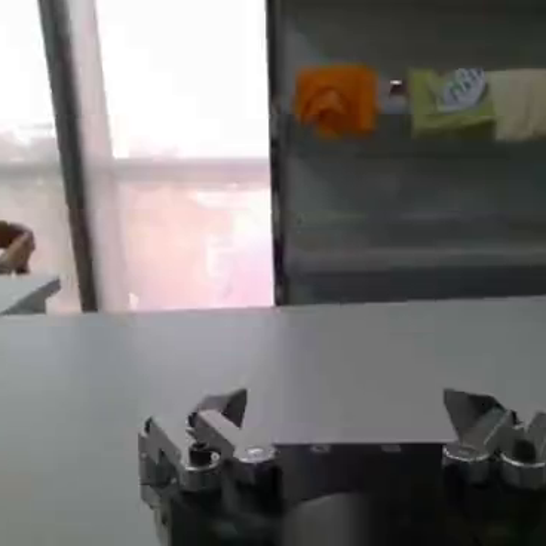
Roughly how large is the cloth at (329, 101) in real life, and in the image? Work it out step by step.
Actual size: about 18.2 cm
Edge pixels: (294, 101), (376, 101)
Apparent size = 376 - 294 = 82 px
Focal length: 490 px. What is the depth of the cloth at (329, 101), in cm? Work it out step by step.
Depth = focal length * actual size / apparent size = 490 * 18.2 / 82 = 108.8 cm
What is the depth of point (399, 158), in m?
1.504
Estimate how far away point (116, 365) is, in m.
0.478
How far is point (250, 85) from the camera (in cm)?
160.7
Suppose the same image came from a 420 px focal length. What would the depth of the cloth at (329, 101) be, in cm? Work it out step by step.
Depth = focal length * actual size / apparent size = 420 * 18.2 / 82 = 93.2 cm
